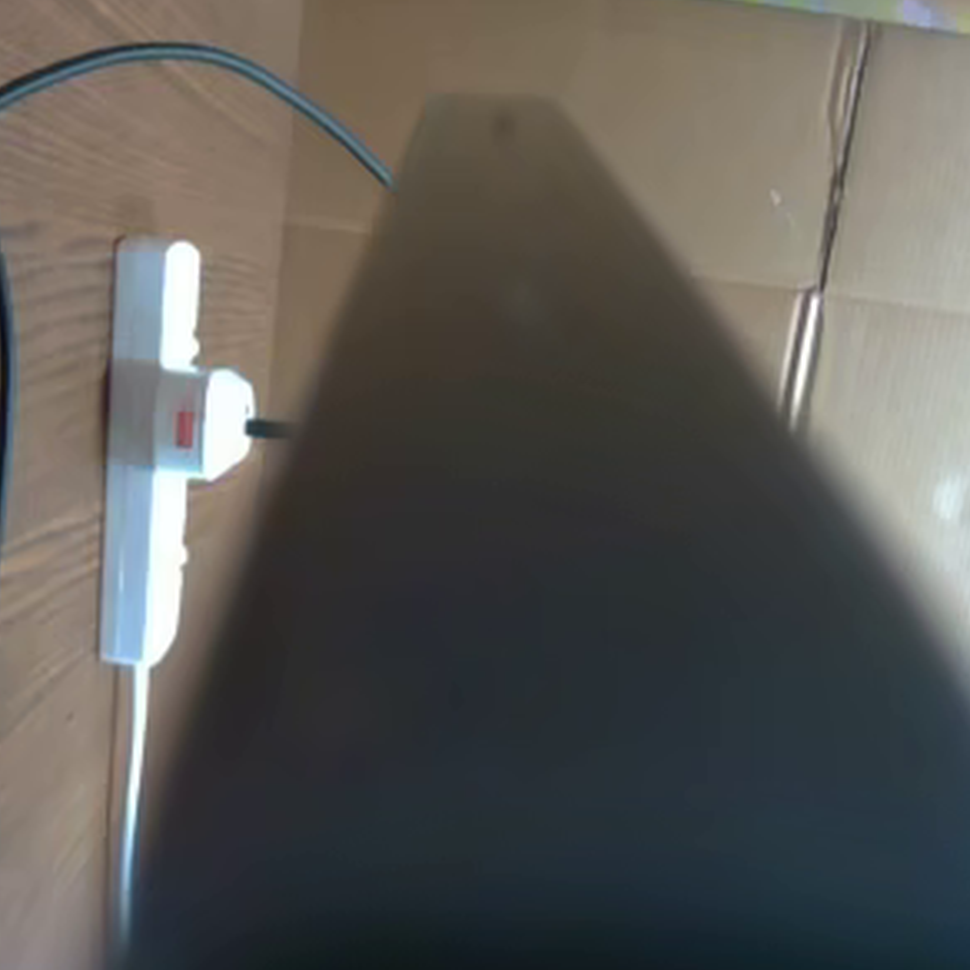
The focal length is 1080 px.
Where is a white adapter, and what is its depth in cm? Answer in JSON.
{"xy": [181, 403], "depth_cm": 49.0}
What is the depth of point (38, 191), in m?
0.394
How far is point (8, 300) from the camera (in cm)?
37.4
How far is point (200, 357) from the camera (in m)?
0.659
